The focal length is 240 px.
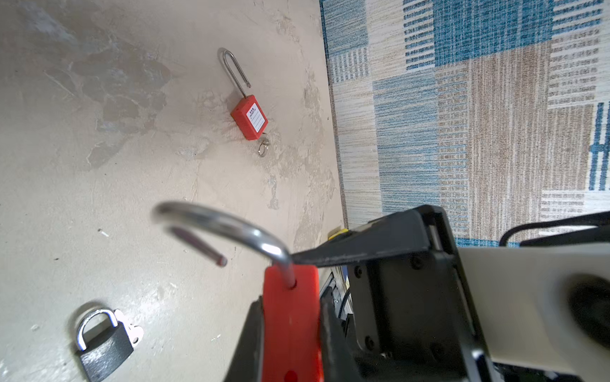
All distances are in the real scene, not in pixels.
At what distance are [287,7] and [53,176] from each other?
0.449m

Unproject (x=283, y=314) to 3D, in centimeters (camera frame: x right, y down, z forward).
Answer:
(-0.8, 4.0, 8.5)

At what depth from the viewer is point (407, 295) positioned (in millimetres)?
140

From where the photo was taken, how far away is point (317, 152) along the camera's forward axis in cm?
55.6

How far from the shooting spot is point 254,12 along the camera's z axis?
1.177ft

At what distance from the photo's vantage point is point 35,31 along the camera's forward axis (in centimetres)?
15.6

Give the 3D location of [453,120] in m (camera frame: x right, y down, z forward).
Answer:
(0.351, -0.157, 0.569)

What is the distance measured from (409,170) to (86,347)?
2.184 ft

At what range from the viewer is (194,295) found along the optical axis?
0.273 meters

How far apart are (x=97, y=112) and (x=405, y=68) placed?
618 mm

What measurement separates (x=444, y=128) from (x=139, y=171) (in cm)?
62.4

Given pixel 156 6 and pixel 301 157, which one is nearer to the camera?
pixel 156 6

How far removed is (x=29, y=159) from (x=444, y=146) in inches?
27.29

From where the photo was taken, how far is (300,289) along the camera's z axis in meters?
0.089

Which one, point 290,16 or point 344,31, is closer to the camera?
point 290,16

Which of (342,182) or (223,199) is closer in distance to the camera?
(223,199)

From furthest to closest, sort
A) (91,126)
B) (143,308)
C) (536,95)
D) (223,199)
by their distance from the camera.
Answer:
(536,95) → (223,199) → (143,308) → (91,126)

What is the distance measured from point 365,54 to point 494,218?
49.5cm

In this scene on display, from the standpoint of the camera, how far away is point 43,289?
0.165 m

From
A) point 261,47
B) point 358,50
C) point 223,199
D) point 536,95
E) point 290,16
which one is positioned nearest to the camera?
point 223,199

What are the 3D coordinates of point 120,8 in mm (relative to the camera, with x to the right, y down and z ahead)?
(-165, -153, 201)

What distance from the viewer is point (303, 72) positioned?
50.0 cm

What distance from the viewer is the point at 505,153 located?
0.541m
